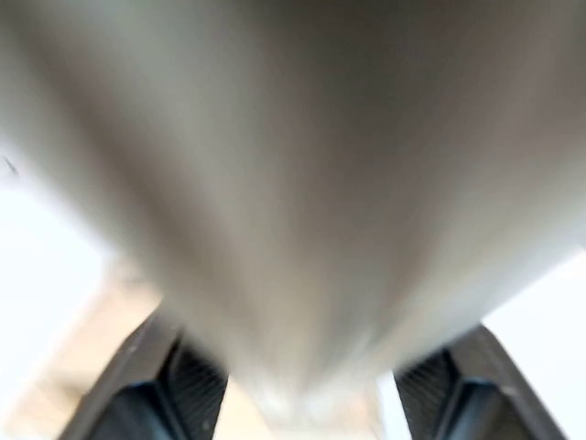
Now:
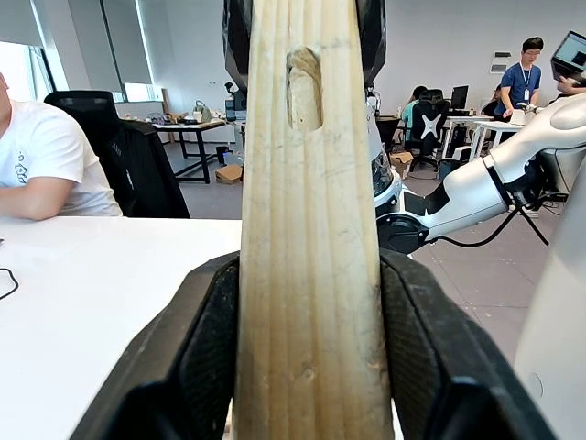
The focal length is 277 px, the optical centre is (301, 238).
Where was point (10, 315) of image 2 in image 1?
out of view
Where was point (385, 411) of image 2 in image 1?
on the gripper
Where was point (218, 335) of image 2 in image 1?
on the gripper
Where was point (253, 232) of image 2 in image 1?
moved
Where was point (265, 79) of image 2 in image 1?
out of view
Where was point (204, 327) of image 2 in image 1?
on the gripper
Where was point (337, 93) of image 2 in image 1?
out of view
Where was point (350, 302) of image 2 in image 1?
moved
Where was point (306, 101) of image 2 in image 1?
out of view
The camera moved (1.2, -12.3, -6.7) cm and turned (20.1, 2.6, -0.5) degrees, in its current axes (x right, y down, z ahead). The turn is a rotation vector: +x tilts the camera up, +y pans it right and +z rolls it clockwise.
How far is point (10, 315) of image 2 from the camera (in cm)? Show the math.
In image 1: out of view, so can't triangulate
Estimated depth ≈ 46.8 cm
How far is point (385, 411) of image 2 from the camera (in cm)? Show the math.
In image 1: it moves with the camera, so can't triangulate
Estimated depth ≈ 6.8 cm
